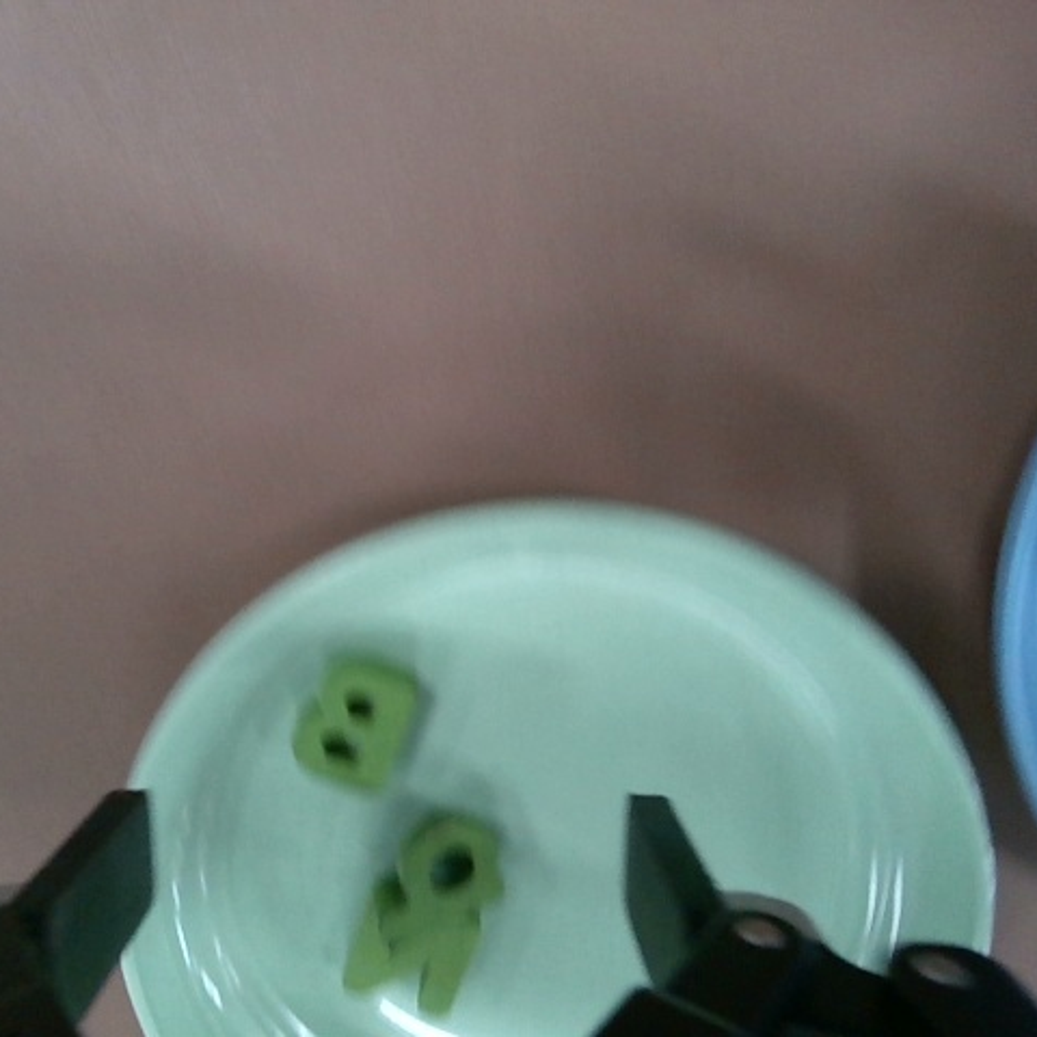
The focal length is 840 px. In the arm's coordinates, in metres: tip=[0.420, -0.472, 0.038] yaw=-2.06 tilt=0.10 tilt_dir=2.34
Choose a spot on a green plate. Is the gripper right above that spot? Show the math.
Green plate: at (716, 716)
Spot straight below the gripper: (401, 767)
Offset right in the image ≈ 0.074 m
Offset up in the image ≈ 0.009 m
Image right, in the arm's axes = (cos(yaw), sin(yaw)) = (cos(-2.06), sin(-2.06)) = (-0.470, -0.883)
Image up, in the arm's axes = (-sin(yaw), cos(yaw)) = (0.883, -0.470)
Move = offset right × image right + offset up × image up = 0.074 × (-0.470, -0.883) + 0.009 × (0.883, -0.470) = (-0.027, -0.070) m
New position = tip + move = (0.420, -0.472) + (-0.027, -0.070) = (0.393, -0.542) m
Length of the move = √((-0.027)² + (-0.070)²) = 0.075 m
Lined up (within 0.02 m)? 0.075 ≥ 0.02, so no
